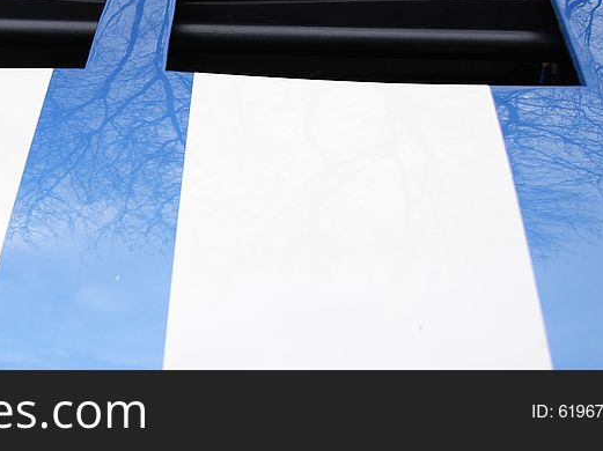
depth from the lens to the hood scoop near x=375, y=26 1.66 m
